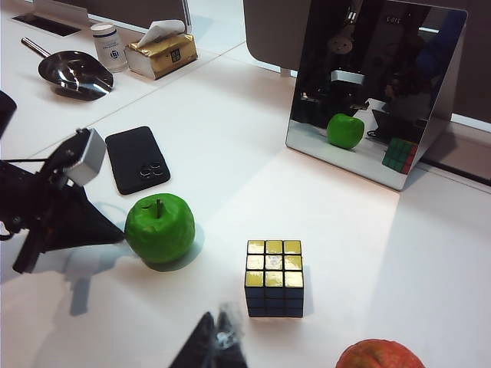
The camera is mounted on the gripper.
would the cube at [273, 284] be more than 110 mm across No
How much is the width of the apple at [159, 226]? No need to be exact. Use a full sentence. Side to side, the width of the apple at [159, 226] is about 77 mm.
